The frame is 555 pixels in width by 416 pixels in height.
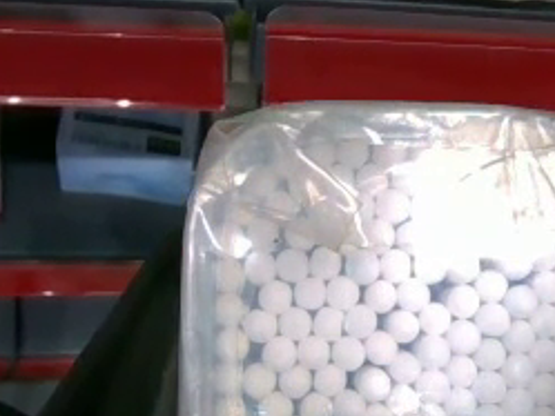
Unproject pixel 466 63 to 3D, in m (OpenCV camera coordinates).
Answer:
(0.079, -0.059, 0.303)

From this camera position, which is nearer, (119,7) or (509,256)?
(509,256)

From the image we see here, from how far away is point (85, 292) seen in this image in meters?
0.724

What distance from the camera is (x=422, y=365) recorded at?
0.101 meters

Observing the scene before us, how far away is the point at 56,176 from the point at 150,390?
63.5 centimetres

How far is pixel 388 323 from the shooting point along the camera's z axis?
10.3 cm

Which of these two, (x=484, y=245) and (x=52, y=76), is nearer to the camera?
(x=484, y=245)

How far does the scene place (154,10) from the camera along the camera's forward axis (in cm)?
29.3

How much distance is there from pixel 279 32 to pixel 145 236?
434 millimetres

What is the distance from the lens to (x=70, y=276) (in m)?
0.706

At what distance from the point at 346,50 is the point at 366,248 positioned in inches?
8.07

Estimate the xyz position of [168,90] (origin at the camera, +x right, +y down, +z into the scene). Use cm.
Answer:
(-4.4, -4.8, 31.3)

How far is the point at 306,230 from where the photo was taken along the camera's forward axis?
0.347 ft

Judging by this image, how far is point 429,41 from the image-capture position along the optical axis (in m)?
0.296

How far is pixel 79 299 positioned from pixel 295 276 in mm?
997

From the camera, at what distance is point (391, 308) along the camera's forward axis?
0.339 ft

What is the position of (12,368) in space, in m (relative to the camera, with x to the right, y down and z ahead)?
(-0.380, 0.234, 1.070)

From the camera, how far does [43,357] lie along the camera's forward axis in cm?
104.4

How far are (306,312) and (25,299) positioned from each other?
1.021m

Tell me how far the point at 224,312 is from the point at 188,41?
213mm
